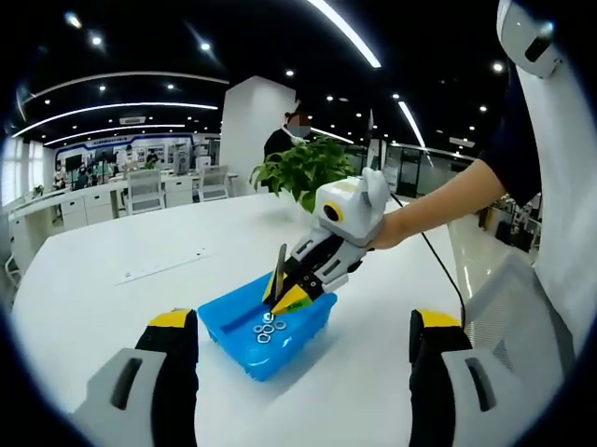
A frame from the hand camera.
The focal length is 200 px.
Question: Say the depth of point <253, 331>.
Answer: 0.25 meters

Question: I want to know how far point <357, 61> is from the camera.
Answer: 2.30 meters

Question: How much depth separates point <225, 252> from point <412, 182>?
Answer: 4.43 meters

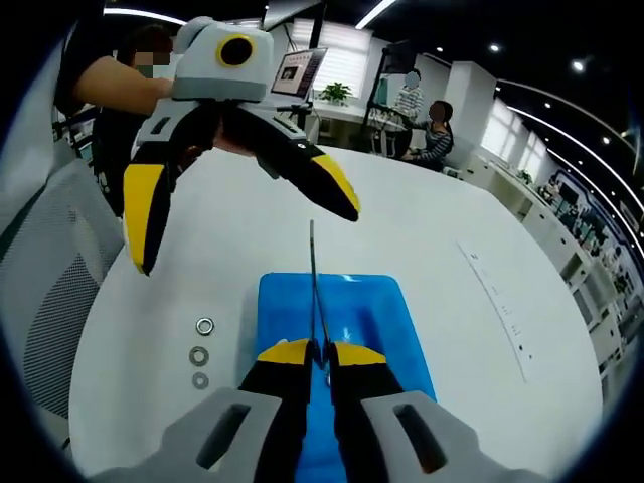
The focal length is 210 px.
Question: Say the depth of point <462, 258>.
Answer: 0.33 meters

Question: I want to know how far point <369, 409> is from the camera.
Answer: 0.05 meters

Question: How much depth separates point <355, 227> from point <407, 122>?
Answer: 1.42 meters

